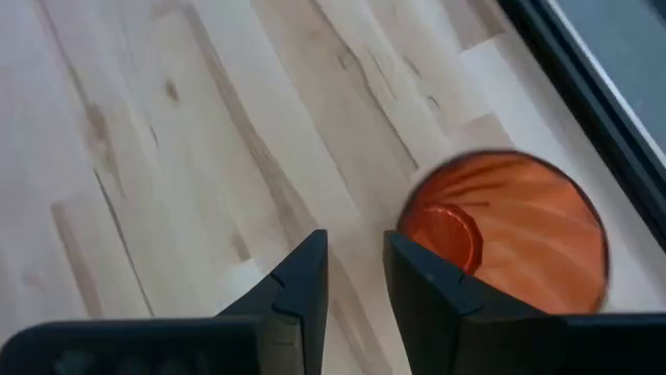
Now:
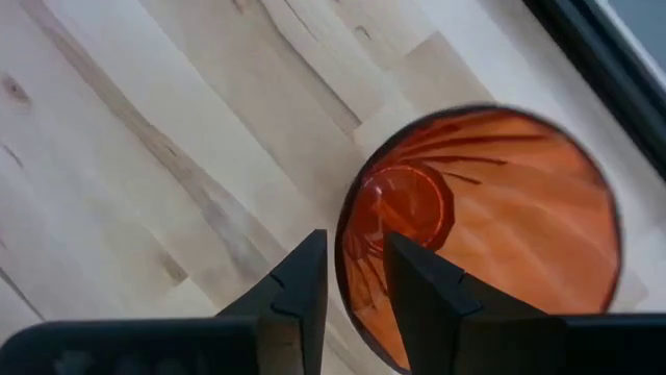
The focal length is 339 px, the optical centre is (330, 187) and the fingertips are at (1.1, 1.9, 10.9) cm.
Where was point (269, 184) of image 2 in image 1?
[333, 196]
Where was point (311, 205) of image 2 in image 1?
[363, 222]
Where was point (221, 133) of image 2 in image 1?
[306, 151]
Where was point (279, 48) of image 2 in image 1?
[369, 104]
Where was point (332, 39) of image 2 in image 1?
[409, 102]
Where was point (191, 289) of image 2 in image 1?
[252, 267]
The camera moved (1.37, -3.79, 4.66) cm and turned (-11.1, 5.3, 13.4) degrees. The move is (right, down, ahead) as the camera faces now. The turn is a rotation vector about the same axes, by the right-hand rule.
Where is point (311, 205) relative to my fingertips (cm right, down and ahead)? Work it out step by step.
Same point in image 1: (363, 222)
Lens distortion: small
Without the rotation = (363, 222) rotated by (11.1, -5.3, -13.4) degrees = (331, 152)
Shift in y = 152 − 205 = -53 px
Pixels from centre = 152 − 187 = -35 px
Depth = (focal length × move down − pixels from centre × move ahead) / shift = (339 × (-3.79) − (-35) × 4.66) / (-53) = (-1284.81 − (-163.1)) / (-53) = -1121.71 / (-53) = 21.2 cm
Right of the camera = (x − centre x) × depth / focal length = (311 − 330) × 21.2 / 339 = -1.2 cm
Down from the camera = (y − centre y) × depth / focal length = (205 − 187) × 21.2 / 339 = 1.1 cm
From the fingertips = (right, down, depth) − fingertips = (-1.2, 1.1, 21.2) − (1.1, 1.9, 10.9) = (-2.3, -0.8, 10.3) cm
Between the fingers? no
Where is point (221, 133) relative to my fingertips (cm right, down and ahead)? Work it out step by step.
Same point in image 1: (306, 151)
Lens distortion: small
Without the rotation = (306, 151) rotated by (11.1, -5.3, -13.4) degrees = (257, 93)
Shift in y = 93 − 133 = -40 px
Pixels from centre = 93 − 187 = -94 px
Depth = (focal length × move down − pixels from centre × move ahead) / shift = (339 × (-3.79) − (-94) × 4.66) / (-40) = (-1284.81 − (-438.04)) / (-40) = -846.77 / (-40) = 21.2 cm
Right of the camera = (x − centre x) × depth / focal length = (221 − 330) × 21.2 / 339 = -6.8 cm
Down from the camera = (y − centre y) × depth / focal length = (133 − 187) × 21.2 / 339 = -3.4 cm
From the fingertips = (right, down, depth) − fingertips = (-6.8, -3.4, 21.2) − (1.1, 1.9, 10.9) = (-7.9, -5.3, 10.3) cm
Between the fingers? no
